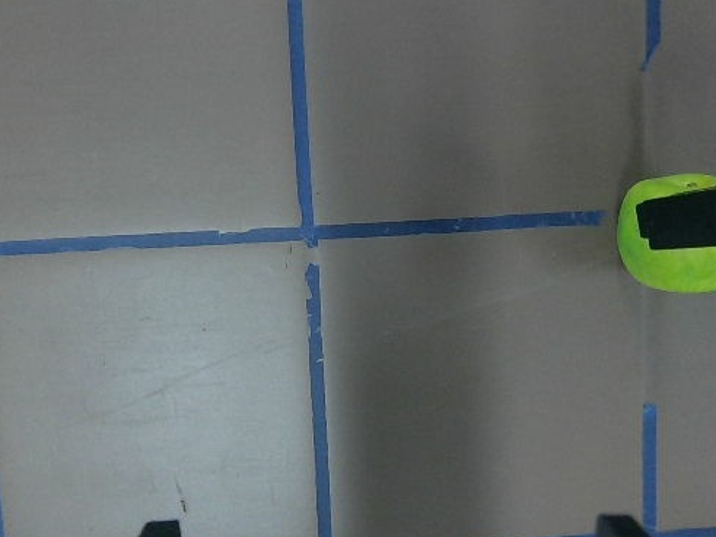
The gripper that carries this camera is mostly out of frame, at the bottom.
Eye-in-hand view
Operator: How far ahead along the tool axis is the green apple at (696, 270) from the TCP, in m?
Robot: ~0.256 m.
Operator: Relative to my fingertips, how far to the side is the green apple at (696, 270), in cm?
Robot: 20.5 cm right.
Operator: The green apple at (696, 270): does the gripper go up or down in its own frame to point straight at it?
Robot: Up.
